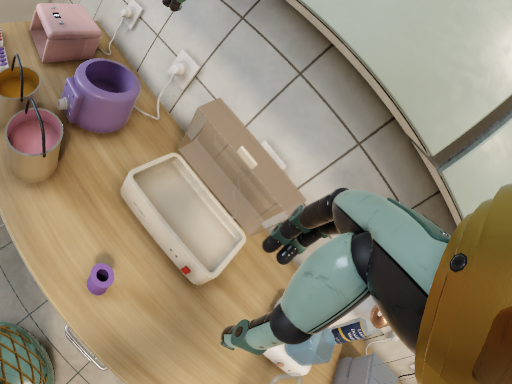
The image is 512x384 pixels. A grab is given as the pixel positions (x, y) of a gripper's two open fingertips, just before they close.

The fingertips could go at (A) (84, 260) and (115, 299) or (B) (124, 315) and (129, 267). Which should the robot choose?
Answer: A

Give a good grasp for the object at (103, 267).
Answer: [[83, 269], [115, 291]]

